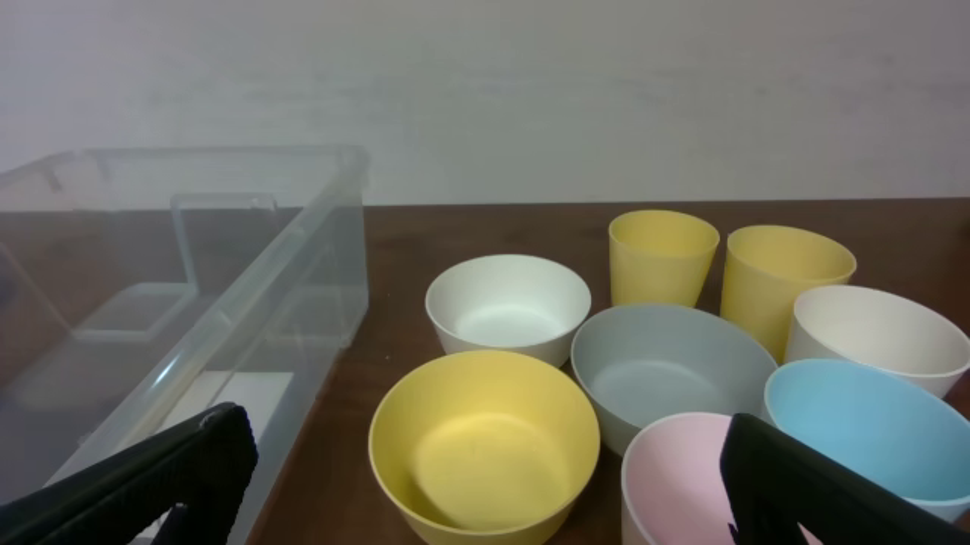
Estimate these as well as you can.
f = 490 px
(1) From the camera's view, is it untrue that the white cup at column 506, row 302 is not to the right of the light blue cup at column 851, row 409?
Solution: No.
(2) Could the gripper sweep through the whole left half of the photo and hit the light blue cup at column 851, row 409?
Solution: No.
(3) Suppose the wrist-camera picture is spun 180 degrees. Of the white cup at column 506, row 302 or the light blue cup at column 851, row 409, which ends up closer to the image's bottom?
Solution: The white cup.
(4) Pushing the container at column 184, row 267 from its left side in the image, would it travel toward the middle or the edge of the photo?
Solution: The middle.
